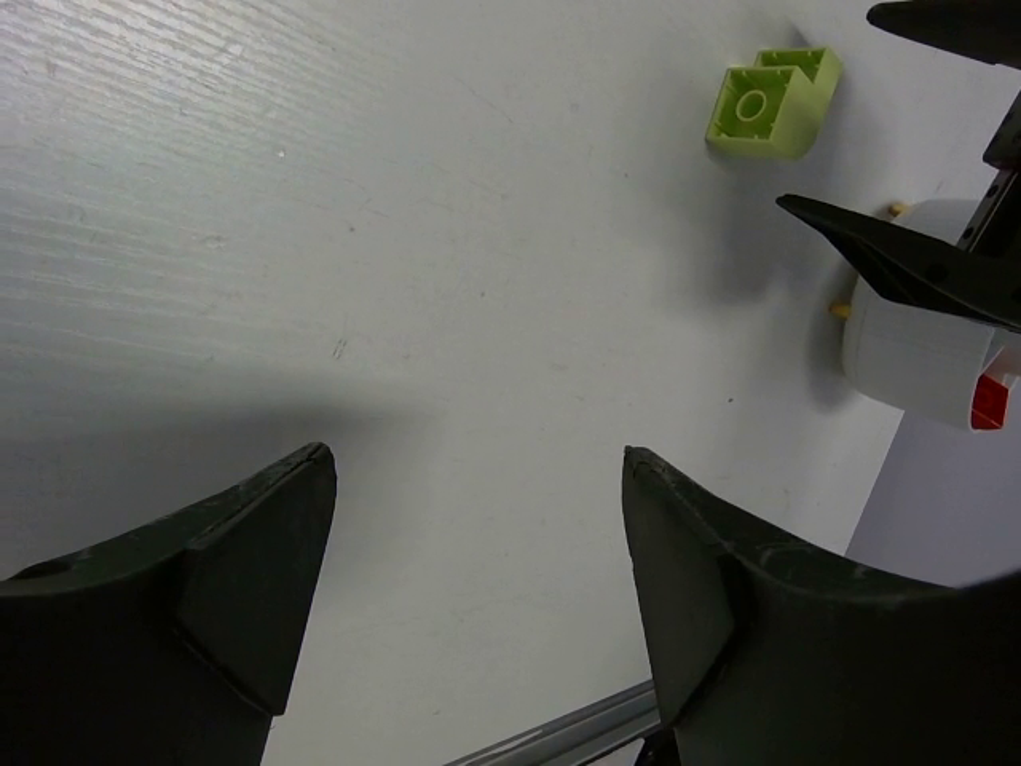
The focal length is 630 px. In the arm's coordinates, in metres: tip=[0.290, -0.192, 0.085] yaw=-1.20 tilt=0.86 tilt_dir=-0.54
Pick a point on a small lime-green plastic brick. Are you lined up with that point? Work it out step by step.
Small lime-green plastic brick: at (774, 102)
Where the gripper would land if lowered straight down: (331, 378)
Gap right in the picture ≈ 0.198 m
Gap up in the picture ≈ 0.083 m
Picture right, in the arm's axes = (cos(yaw), sin(yaw)) = (cos(-1.20), sin(-1.20)) = (0.362, -0.932)
Picture up, in the arm's axes = (-sin(yaw), cos(yaw)) = (0.932, 0.362)
Move = gap right * picture right + gap up * picture up = 0.198 * (0.362, -0.932) + 0.083 * (0.932, 0.362) = (0.149, -0.154) m
Goal = tip + move = (0.290, -0.192) + (0.149, -0.154) = (0.439, -0.346) m
Length of the move = sqrt(0.149^2 + (-0.154)^2) = 0.214 m
Lined up (within 0.02 m)? 0.214 >= 0.02, so no
